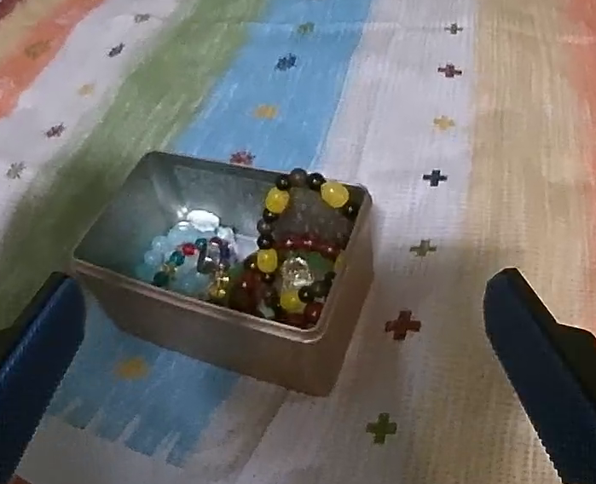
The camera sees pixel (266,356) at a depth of 24.8 centimetres.
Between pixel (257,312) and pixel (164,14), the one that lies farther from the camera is pixel (164,14).
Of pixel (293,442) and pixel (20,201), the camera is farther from pixel (20,201).
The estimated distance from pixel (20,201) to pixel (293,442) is 28.8 centimetres.
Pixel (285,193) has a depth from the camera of 28.2 centimetres.
